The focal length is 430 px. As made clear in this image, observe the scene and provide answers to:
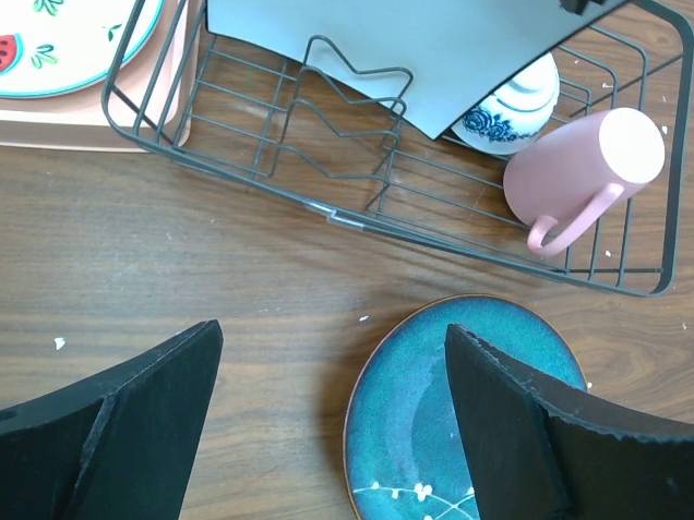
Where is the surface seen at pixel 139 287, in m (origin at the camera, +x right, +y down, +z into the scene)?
(-0.161, 0.021, 0.331)

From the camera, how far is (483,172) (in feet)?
1.371

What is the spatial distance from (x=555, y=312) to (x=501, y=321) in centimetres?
11.2

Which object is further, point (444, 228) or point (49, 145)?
point (444, 228)

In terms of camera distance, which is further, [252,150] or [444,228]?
[444,228]

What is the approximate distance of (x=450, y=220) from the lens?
0.402 meters

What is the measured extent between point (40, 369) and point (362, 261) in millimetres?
258

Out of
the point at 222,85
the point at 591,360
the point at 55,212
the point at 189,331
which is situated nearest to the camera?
the point at 189,331

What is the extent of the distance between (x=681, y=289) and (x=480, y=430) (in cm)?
48.3

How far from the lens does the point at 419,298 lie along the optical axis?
384mm

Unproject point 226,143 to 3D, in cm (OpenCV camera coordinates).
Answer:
(-10.3, -9.9, 36.4)

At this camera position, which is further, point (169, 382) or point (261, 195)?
point (261, 195)

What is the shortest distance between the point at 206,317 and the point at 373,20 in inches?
9.87

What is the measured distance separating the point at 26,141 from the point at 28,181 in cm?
3.0

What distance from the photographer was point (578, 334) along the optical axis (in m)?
0.418

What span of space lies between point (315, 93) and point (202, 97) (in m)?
0.099

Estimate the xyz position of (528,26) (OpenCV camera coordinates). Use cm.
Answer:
(11.0, -14.1, 25.4)

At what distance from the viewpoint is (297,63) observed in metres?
0.389

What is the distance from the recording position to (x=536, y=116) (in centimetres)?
36.1

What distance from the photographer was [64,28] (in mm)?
317

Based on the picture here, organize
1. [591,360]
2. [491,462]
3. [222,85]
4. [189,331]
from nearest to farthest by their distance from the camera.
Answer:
[491,462] < [189,331] < [222,85] < [591,360]

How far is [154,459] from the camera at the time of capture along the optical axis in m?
0.098

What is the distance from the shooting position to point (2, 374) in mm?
303
